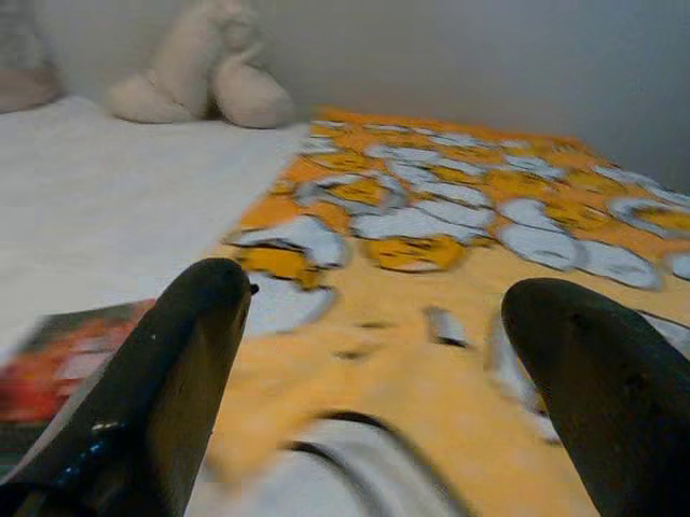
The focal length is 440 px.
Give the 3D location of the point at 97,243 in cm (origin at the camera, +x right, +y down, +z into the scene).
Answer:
(-29.4, -1.4, 52.3)

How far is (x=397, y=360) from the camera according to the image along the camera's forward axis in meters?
0.275

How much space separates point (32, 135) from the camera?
36.50 inches

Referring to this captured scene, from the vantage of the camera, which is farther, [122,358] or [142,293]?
[142,293]

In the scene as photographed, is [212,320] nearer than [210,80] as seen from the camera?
Yes

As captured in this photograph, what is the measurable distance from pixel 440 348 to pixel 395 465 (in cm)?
8.2

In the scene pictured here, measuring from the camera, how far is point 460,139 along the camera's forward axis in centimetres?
113.9

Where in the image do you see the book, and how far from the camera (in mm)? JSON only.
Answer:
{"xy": [64, 367], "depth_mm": 324}

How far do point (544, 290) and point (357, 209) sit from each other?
564 millimetres

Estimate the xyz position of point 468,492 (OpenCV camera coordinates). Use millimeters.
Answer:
(62, 118, 217)

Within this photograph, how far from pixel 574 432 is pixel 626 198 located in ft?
2.900

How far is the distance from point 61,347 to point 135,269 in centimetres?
14.2

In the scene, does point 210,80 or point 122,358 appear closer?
point 122,358

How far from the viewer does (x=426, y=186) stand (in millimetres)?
772

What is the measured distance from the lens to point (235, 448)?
25.3 cm

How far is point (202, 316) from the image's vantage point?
76 mm

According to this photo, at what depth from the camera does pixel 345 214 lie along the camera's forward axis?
62.3cm

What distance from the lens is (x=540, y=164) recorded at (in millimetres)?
984
